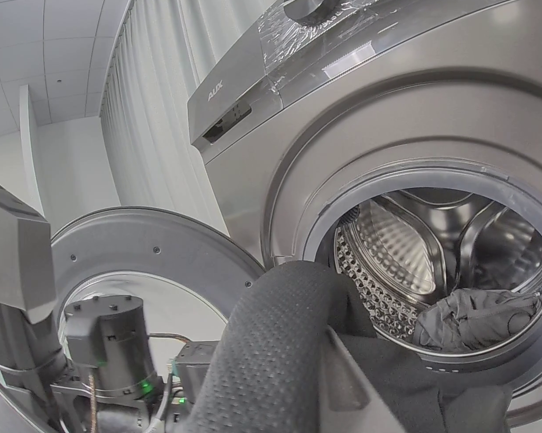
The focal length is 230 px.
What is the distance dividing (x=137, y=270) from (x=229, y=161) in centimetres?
19.8

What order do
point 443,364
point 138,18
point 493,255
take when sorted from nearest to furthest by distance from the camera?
1. point 443,364
2. point 493,255
3. point 138,18

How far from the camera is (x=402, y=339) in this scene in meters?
0.333

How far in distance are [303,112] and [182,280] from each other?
25.3 centimetres

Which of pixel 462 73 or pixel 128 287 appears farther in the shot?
pixel 128 287

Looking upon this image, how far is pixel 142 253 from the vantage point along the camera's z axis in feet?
0.931

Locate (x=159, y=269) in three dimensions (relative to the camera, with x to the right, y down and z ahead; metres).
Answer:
(-0.147, 0.071, 0.288)

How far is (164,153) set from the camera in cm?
170.8

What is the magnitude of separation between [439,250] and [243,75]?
48.0 cm

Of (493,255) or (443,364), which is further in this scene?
(493,255)

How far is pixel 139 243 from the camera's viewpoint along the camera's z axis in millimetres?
282

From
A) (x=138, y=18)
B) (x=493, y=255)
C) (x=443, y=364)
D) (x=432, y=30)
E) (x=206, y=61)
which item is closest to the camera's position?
(x=432, y=30)

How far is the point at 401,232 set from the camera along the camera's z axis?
46.7 cm

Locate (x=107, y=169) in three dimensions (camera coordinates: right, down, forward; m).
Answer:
(-2.734, -0.740, 3.367)

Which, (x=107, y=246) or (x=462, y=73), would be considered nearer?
(x=462, y=73)

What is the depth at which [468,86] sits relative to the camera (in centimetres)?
10.8

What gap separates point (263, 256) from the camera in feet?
1.141

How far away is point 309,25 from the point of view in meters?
0.161

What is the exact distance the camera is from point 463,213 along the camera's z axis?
13.53 inches

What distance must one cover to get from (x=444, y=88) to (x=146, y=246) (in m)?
0.354

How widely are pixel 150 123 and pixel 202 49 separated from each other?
3.231 ft

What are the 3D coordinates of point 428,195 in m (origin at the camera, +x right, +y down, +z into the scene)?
(0.309, -0.038, 0.385)

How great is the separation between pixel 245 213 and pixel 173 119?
1.432 meters
